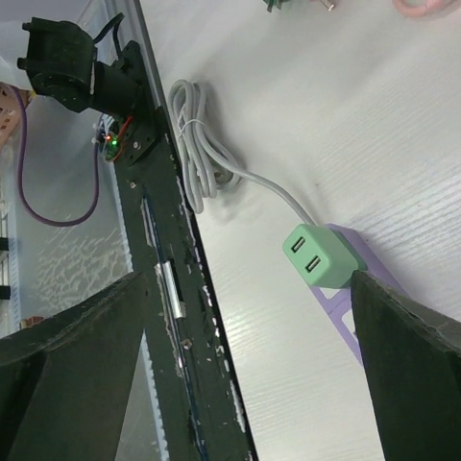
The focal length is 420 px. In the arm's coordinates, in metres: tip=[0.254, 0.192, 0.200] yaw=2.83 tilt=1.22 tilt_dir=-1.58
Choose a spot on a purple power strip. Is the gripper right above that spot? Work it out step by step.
Purple power strip: at (336, 304)
Going straight down, the gripper lands at: (421, 301)
Gap right in the image ≈ -0.053 m
Gap up in the image ≈ -0.002 m
Image right, in the arm's axes = (cos(yaw), sin(yaw)) = (cos(2.83), sin(2.83)) = (-0.952, 0.307)
Image up, in the arm's axes = (-sin(yaw), cos(yaw)) = (-0.307, -0.952)
Move = gap right × image right + gap up × image up = -0.053 × (-0.952, 0.307) + (-0.002) × (-0.307, -0.952) = (0.051, -0.014) m
Goal = tip + move = (0.254, 0.192) + (0.051, -0.014) = (0.305, 0.178) m
Distance to move = √(0.051² + (-0.014)²) = 0.053 m
Lined up (within 0.02 m)? 0.053 ≥ 0.02, so no
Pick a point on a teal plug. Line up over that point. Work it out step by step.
Teal plug: at (326, 259)
Going straight down, the gripper lands at: (421, 301)
Gap right in the image ≈ -0.033 m
Gap up in the image ≈ 0.024 m
Image right, in the arm's axes = (cos(yaw), sin(yaw)) = (cos(2.83), sin(2.83)) = (-0.952, 0.307)
Image up, in the arm's axes = (-sin(yaw), cos(yaw)) = (-0.307, -0.952)
Move = gap right × image right + gap up × image up = -0.033 × (-0.952, 0.307) + 0.024 × (-0.307, -0.952) = (0.024, -0.033) m
Goal = tip + move = (0.254, 0.192) + (0.024, -0.033) = (0.278, 0.159) m
Distance to move = √(0.024² + (-0.033)²) = 0.041 m
Lined up to begin with (within 0.02 m)? 0.041 ≥ 0.02, so no
